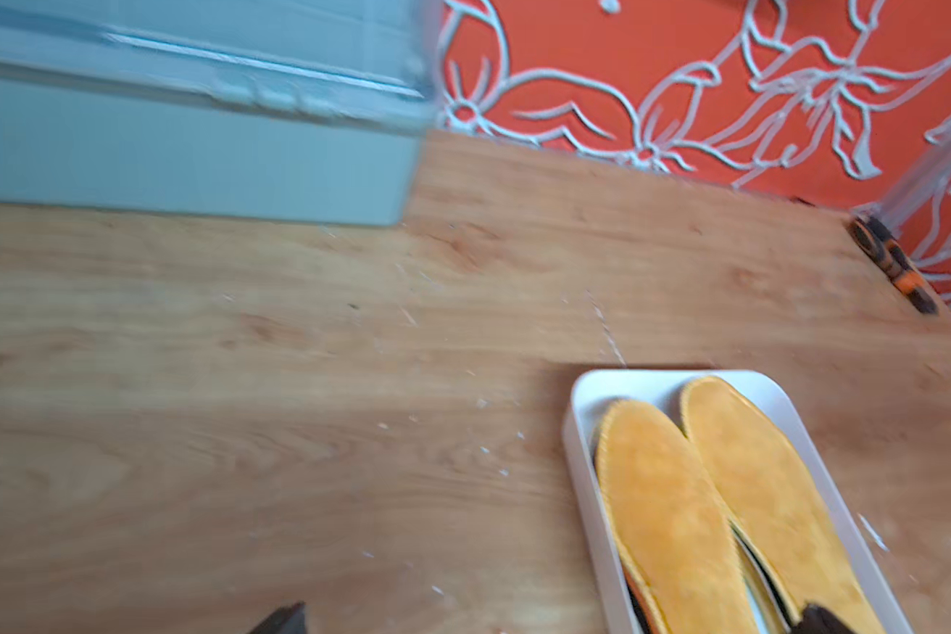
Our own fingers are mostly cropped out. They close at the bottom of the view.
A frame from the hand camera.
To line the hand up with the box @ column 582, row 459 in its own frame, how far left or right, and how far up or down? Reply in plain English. Move the gripper 0.023 m to the right and 0.096 m down.
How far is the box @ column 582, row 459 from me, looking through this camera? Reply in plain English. 0.291 m or so.
